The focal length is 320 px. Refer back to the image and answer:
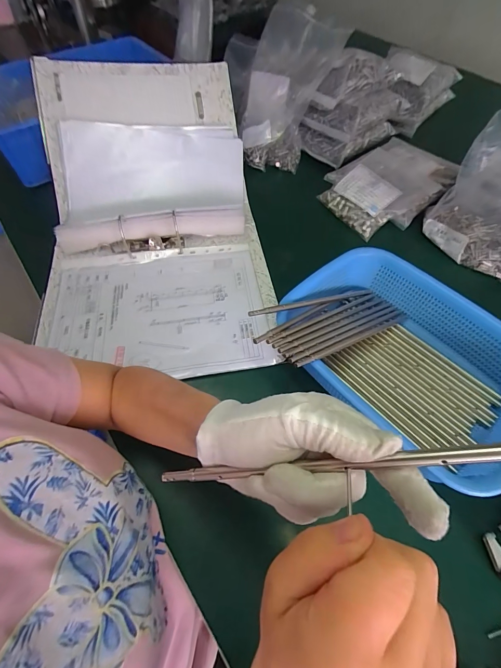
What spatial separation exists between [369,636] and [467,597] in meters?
0.29

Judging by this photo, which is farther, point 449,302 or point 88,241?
point 88,241

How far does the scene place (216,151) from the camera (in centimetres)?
57.1

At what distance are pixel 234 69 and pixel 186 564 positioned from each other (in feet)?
2.81

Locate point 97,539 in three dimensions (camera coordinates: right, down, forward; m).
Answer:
(-0.106, 0.143, 0.223)

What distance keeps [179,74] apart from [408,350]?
0.61m

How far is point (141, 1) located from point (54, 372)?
1168mm

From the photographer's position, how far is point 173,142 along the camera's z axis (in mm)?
559

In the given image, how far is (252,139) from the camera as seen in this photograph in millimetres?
638

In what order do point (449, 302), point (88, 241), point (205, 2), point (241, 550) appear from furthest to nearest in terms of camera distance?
point (205, 2)
point (88, 241)
point (449, 302)
point (241, 550)

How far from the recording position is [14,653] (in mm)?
160

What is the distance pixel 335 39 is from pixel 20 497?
815 mm

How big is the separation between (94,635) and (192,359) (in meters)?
0.28

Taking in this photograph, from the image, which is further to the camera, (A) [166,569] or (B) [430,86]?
(B) [430,86]

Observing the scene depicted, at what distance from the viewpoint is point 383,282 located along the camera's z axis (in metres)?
0.46

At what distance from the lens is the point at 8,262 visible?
139.5 centimetres

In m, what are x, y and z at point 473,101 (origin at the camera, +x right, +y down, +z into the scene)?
(0.517, -0.540, 0.747)

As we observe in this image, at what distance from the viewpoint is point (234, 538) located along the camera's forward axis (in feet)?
1.04

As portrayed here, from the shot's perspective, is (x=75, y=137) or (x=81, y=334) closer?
(x=81, y=334)

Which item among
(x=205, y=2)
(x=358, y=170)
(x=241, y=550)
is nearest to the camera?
(x=241, y=550)

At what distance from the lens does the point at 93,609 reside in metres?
0.20

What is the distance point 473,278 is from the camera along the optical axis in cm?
54.9

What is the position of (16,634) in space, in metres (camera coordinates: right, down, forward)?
(-0.120, 0.154, 0.165)
